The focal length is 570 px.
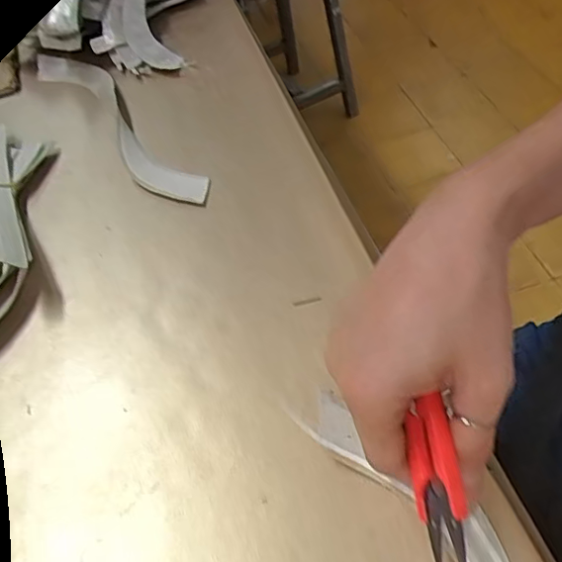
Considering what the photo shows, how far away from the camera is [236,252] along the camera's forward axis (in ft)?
1.20

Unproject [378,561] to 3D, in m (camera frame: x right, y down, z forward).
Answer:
(0.042, 0.120, 0.244)

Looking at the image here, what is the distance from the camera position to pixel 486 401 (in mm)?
228

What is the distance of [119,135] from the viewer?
45.9cm

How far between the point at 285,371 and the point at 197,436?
0.06 metres

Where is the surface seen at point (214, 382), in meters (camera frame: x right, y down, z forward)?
(-0.036, 0.055, 0.310)

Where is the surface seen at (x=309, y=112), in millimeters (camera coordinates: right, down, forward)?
(79, -473, 1601)

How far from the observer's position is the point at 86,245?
390mm

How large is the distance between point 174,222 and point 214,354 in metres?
0.12

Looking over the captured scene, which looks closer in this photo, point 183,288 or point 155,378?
point 155,378

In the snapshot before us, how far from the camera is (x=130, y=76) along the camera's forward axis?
0.52 metres

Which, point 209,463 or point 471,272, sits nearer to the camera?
point 471,272

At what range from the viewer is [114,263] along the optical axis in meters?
0.37

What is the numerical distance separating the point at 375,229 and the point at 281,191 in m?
1.14

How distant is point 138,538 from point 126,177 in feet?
0.85

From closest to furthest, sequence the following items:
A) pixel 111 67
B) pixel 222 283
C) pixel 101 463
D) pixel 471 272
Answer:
pixel 471 272 < pixel 101 463 < pixel 222 283 < pixel 111 67

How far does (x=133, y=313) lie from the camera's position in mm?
347

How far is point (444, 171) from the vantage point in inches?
64.65

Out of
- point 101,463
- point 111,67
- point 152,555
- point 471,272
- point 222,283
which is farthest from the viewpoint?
point 111,67

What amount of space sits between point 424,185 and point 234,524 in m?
1.47

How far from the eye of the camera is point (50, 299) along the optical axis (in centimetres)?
36.5

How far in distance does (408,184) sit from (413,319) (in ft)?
4.67

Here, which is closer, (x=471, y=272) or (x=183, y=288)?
(x=471, y=272)
